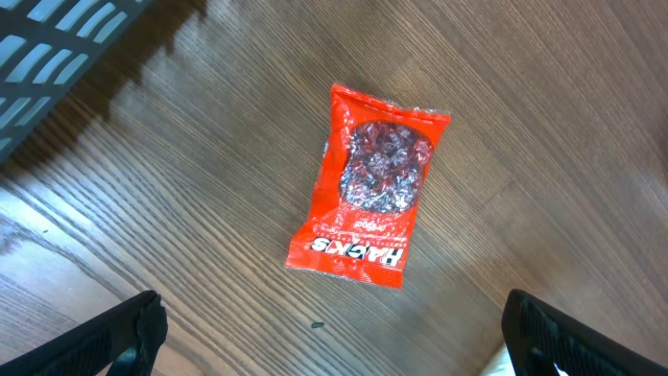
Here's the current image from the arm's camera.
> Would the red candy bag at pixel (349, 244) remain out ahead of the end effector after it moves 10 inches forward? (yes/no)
no
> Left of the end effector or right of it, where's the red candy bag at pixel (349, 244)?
right
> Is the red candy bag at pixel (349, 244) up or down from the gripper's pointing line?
down
